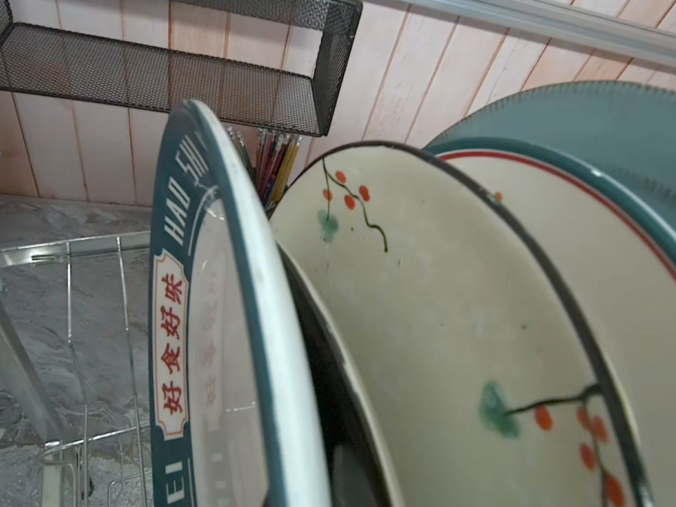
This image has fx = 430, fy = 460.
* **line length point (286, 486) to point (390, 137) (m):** 0.64
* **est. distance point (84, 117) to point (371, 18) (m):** 0.40
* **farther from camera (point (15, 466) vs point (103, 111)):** point (103, 111)
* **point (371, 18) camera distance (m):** 0.53
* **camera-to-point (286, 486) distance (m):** 0.06
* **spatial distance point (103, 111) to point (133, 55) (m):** 0.09
